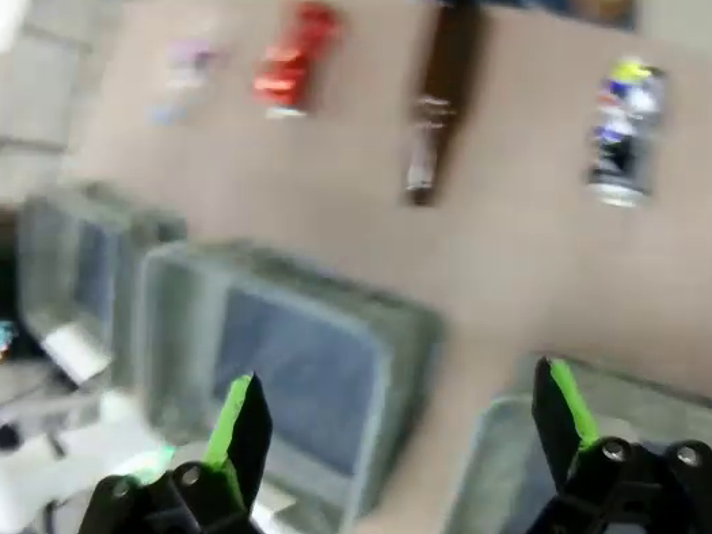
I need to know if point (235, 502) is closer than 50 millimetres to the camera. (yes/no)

No.

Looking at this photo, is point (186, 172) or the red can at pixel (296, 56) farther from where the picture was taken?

Point (186, 172).

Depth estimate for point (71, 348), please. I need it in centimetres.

58.2 centimetres.

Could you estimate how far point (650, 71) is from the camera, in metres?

0.318 metres.

